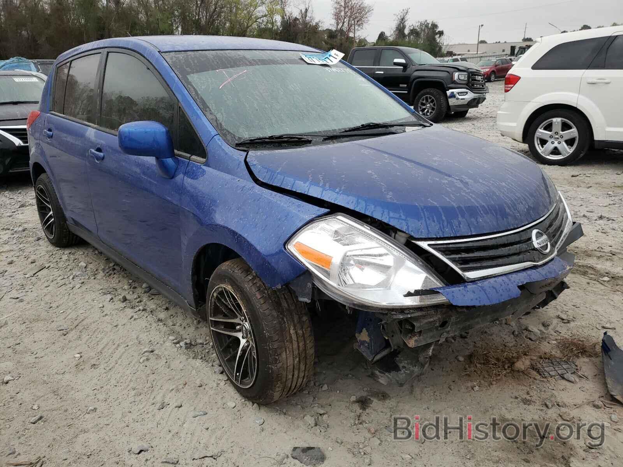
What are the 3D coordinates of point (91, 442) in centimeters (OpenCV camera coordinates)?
(-104, 99, 235)

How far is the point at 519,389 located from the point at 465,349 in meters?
0.41

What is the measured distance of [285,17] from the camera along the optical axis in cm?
4162

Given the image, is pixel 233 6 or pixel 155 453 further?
pixel 233 6

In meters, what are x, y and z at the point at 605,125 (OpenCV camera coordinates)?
(3.88, -1.43, 6.56)

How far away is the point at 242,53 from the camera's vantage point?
310cm

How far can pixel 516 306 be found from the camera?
2.22 metres

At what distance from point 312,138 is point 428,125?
103cm

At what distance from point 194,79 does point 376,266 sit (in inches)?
60.7

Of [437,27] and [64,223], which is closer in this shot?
[64,223]

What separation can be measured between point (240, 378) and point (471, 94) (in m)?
11.2

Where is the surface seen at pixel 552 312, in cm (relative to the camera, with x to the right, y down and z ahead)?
(160, 52, 329)

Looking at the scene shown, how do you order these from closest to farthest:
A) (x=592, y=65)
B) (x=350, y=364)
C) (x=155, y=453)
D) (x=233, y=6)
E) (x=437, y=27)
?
(x=155, y=453) → (x=350, y=364) → (x=592, y=65) → (x=233, y=6) → (x=437, y=27)

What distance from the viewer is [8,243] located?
503 centimetres

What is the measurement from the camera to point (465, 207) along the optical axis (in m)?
2.12

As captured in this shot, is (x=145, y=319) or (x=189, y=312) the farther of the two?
(x=145, y=319)

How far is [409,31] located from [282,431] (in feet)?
212

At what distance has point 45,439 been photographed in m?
2.40

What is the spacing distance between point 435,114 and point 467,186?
1082cm

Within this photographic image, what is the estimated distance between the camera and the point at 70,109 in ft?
12.7

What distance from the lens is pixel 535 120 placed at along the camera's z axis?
7.19 metres

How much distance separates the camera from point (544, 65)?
7098 millimetres

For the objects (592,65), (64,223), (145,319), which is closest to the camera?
(145,319)
